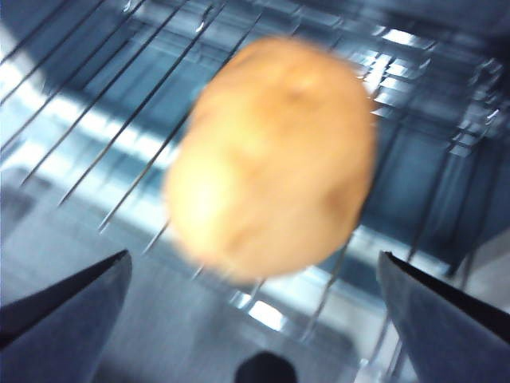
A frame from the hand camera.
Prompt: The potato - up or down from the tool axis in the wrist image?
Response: Should be up.

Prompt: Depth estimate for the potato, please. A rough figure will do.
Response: Looks like 4 in.

